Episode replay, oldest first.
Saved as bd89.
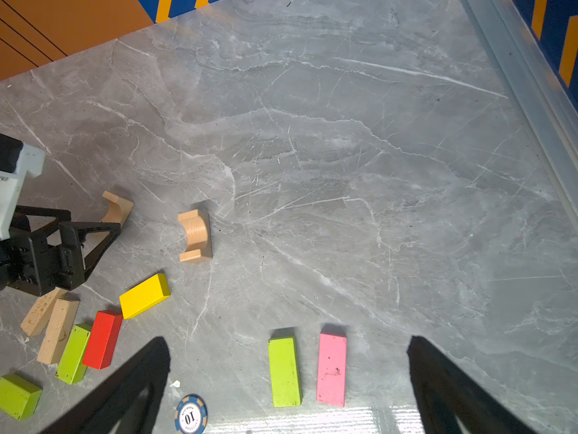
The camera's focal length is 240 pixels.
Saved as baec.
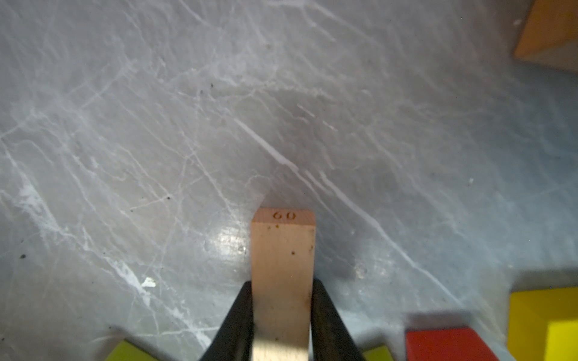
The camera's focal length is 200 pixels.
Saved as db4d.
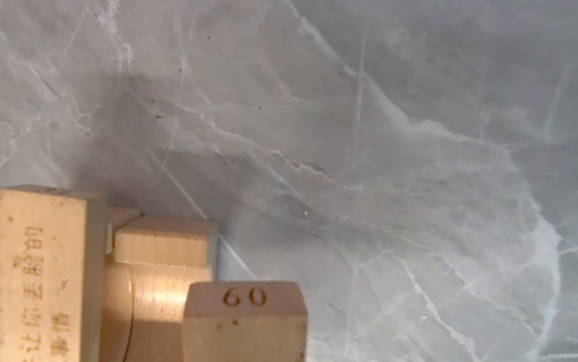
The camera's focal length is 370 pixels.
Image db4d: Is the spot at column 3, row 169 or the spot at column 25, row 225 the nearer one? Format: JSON {"estimate": "spot at column 25, row 225"}
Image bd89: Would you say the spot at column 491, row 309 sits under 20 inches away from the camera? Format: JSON {"estimate": true}
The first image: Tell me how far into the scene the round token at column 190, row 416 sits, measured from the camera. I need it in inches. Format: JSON {"estimate_in": 11.2}
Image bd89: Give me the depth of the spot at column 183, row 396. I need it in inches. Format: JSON {"estimate_in": 11.6}
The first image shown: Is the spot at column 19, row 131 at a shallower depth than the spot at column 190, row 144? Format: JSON {"estimate": false}
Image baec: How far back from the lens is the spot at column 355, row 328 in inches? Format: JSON {"estimate_in": 3.9}
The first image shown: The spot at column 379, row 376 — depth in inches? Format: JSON {"estimate_in": 10.2}
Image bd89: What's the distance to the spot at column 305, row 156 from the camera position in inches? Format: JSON {"estimate_in": 13.2}
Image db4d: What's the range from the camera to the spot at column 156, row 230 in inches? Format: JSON {"estimate_in": 4.4}
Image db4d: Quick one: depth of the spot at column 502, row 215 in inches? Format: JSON {"estimate_in": 5.8}
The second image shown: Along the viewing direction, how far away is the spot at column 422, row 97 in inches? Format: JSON {"estimate_in": 3.0}
